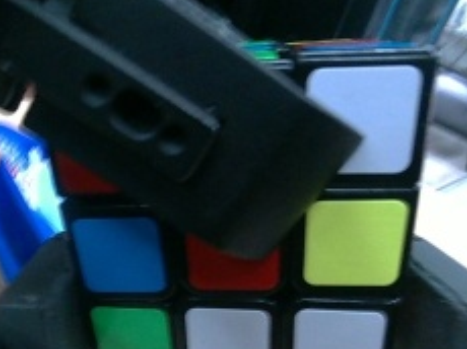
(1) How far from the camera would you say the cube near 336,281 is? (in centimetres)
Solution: 7.7
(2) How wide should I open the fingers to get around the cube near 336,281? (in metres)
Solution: 0.017
